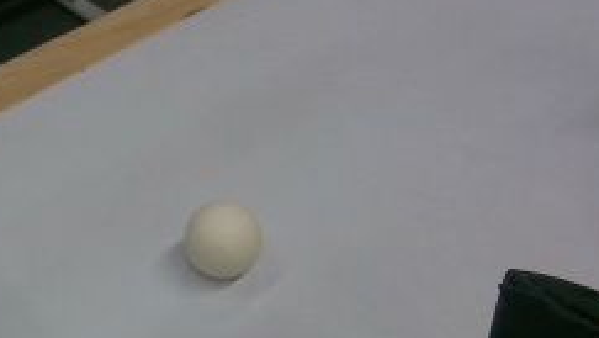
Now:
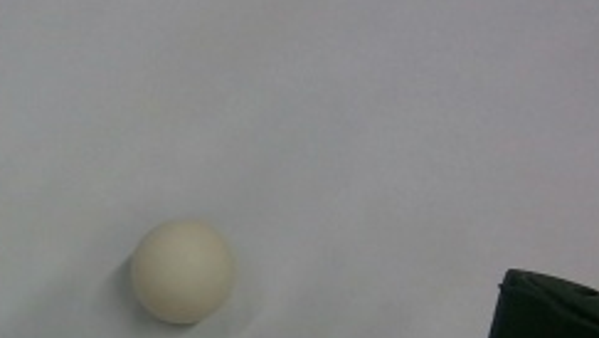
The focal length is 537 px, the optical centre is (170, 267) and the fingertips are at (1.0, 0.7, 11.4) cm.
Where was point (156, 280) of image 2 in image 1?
[201, 237]
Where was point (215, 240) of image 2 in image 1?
[248, 217]
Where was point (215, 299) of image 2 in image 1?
[247, 257]
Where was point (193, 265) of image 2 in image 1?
[230, 231]
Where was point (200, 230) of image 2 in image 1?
[237, 209]
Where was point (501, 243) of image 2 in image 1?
[491, 250]
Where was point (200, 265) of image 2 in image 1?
[237, 231]
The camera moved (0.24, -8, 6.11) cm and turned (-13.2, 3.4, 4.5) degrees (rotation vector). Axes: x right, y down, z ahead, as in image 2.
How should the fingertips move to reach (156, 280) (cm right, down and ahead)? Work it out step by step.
In image 1: (201, 237)
Lens distortion: small
With the camera's turn undone = (201, 237) rotated by (13.2, -3.4, -4.5) degrees = (162, 108)
Disparity in y = 108 - 280 = -172 px
Pixels from centre = 108 - 267 = -159 px
Depth = (focal length × move down - pixels from centre × move ahead) / disparity = (537 × (-8) - (-159) × 6.11) / (-172) = (-4296 - (-971.49)) / (-172) = -3324.51 / (-172) = 19.3 cm
Right of the camera = (x - centre x) × depth / focal length = (156 - 170) × 19.3 / 537 = -0.5 cm
Down from the camera = (y - centre y) × depth / focal length = (280 - 267) × 19.3 / 537 = 0.5 cm
From the fingertips = (right, down, depth) - fingertips = (-0.5, 0.5, 19.3) - (1.0, 0.7, 11.4) = (-1.5, -0.2, 7.9) cm
If I closed now, would that point be between the fingertips? no
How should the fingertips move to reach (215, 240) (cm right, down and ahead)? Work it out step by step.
In image 1: (248, 217)
Lens distortion: small
With the camera's turn undone = (248, 217) rotated by (13.2, -3.4, -4.5) degrees = (209, 83)
Disparity in y = 83 - 240 = -157 px
Pixels from centre = 83 - 267 = -184 px
Depth = (focal length × move down - pixels from centre × move ahead) / disparity = (537 × (-8) - (-184) × 6.11) / (-157) = (-4296 - (-1124.24)) / (-157) = -3171.76 / (-157) = 20.2 cm
Right of the camera = (x - centre x) × depth / focal length = (215 - 170) × 20.2 / 537 = 1.7 cm
Down from the camera = (y - centre y) × depth / focal length = (240 - 267) × 20.2 / 537 = -1.0 cm
From the fingertips = (right, down, depth) - fingertips = (1.7, -1.0, 20.2) - (1.0, 0.7, 11.4) = (0.7, -1.7, 8.8) cm
If I closed now, would that point be between the fingertips? no
